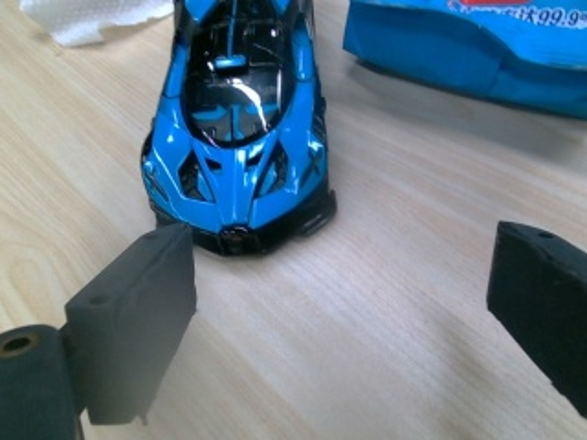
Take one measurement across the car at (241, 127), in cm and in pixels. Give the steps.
Physical span ≈ 6.4 cm
Opposite edges: (153, 127), (325, 127)
Span in pixels = 325 − 153 = 172 px
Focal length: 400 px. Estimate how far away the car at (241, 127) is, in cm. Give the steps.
Distance from the camera = focal length × physical span ÷ span in pixels = 400 × 6.4 ÷ 172 = 14.9 cm
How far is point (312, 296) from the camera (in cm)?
13.4
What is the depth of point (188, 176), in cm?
13.9
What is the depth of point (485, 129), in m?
0.165
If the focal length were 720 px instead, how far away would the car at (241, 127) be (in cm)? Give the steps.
Distance from the camera = focal length × physical span ÷ span in pixels = 720 × 6.4 ÷ 172 = 26.8 cm
